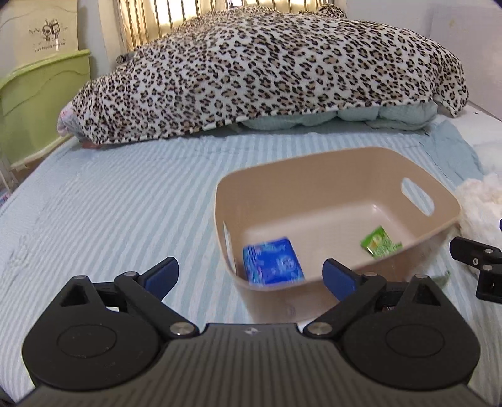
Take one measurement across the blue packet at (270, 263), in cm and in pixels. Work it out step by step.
True size ≈ 7.0 cm
Edge pixels: (244, 270), (297, 258)
Size in the image = √((297 - 244)² + (270 - 258)²) = 54 px
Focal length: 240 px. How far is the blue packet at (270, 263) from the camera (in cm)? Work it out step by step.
Depth = focal length · true size / size in the image = 240 · 7.0 / 54 = 31.1 cm
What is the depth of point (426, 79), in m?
0.483
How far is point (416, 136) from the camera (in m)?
0.601
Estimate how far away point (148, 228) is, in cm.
39.9
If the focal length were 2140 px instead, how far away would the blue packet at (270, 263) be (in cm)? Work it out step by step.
Depth = focal length · true size / size in the image = 2140 · 7.0 / 54 = 277.4 cm
